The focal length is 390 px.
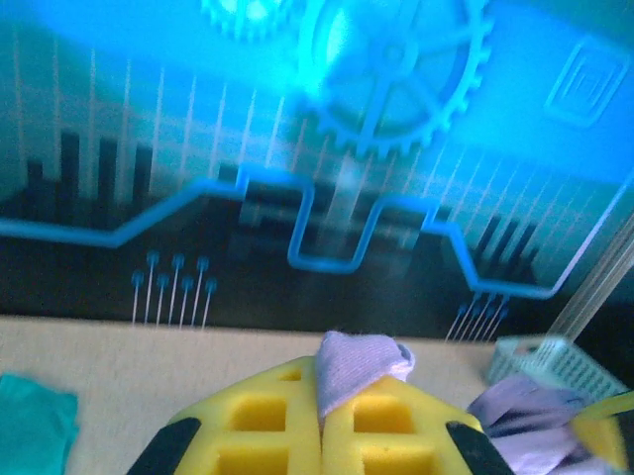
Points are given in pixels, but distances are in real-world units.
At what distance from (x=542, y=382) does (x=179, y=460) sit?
0.909m

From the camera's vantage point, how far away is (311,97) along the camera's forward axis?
51.7 cm

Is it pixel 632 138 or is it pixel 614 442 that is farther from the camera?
pixel 632 138

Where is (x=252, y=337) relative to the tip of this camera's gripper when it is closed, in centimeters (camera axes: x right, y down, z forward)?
(-11.3, 14.0, 57.3)

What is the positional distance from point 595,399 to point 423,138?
61.1cm

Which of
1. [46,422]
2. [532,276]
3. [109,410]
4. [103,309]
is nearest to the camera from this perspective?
[46,422]

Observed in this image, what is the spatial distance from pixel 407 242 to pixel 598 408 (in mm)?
405

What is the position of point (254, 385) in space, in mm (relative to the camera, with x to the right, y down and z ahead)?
(-12, 29, 75)

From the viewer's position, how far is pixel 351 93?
527mm

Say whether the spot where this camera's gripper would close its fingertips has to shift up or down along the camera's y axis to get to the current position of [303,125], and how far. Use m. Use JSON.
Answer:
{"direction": "up", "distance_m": 0.189}

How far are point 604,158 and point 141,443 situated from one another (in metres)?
0.844

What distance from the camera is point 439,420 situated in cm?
6.3

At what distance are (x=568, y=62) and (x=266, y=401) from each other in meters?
0.696

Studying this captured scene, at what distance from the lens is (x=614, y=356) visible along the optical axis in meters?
0.770

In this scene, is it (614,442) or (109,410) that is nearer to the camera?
(614,442)

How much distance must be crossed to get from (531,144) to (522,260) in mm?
239

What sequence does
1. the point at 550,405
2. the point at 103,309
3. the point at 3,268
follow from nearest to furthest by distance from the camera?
1. the point at 550,405
2. the point at 3,268
3. the point at 103,309

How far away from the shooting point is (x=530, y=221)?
27.90 inches

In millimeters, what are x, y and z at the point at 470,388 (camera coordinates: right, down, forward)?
(283, 280, 708)

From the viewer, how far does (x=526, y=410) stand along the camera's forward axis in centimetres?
31.5

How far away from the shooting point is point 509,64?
1.819ft

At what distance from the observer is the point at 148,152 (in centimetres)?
50.4

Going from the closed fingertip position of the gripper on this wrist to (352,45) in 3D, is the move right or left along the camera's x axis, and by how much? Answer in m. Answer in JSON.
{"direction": "right", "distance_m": 0.044}

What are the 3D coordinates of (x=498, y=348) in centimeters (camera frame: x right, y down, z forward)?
(33.5, 20.6, 70.5)

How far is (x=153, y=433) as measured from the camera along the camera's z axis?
18.54 inches

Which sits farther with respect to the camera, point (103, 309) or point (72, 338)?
point (103, 309)

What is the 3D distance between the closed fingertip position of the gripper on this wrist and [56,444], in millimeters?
434
